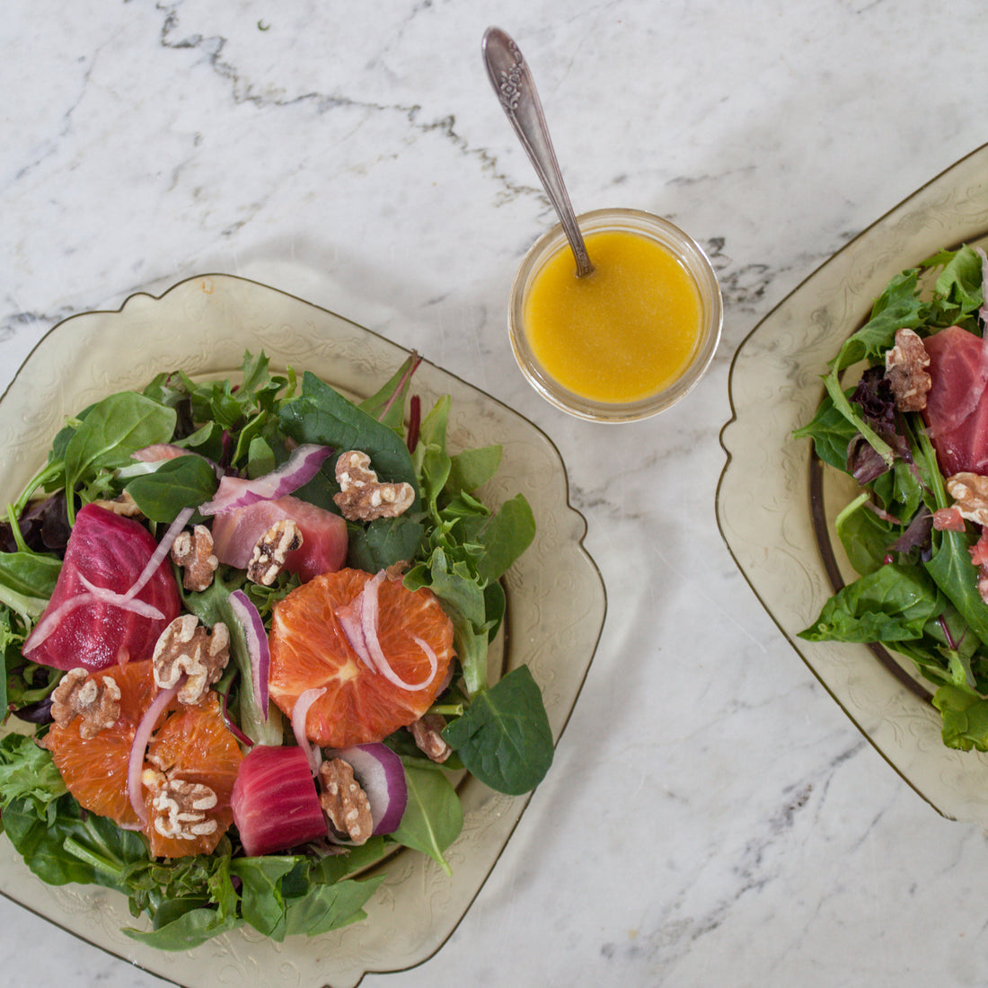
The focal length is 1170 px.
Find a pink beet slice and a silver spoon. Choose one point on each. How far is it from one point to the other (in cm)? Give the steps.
Pink beet slice: at (100, 619), depth ≈ 38.2 cm
Silver spoon: at (531, 130), depth ≈ 38.1 cm
Offset in the image plane ≈ 21.2 cm
Depth offset = 38.2 − 38.1 = 0.1 cm
Total distance = √(offset in the image plane² + depth offset²) = √(21.2² + 0.1²) = 21.2 cm
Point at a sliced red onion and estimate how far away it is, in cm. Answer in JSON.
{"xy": [142, 748], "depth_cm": 38.2}
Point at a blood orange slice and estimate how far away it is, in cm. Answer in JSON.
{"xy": [167, 754], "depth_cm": 38.3}
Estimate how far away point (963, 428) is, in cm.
40.1
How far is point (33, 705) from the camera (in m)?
0.405
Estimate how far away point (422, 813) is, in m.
0.391
